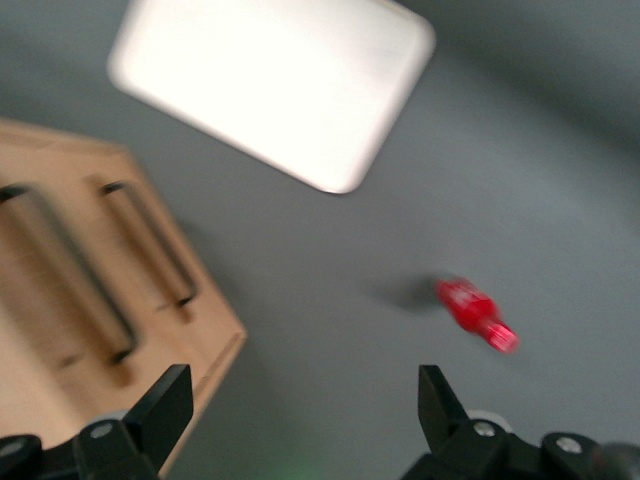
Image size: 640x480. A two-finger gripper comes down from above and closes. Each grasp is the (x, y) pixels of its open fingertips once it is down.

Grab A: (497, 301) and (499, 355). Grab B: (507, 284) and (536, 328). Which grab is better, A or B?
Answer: A

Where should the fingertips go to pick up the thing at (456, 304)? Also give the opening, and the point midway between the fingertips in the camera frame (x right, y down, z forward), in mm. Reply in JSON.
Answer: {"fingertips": [[476, 349], [500, 305]], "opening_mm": 61, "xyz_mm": [198, 106, 464]}

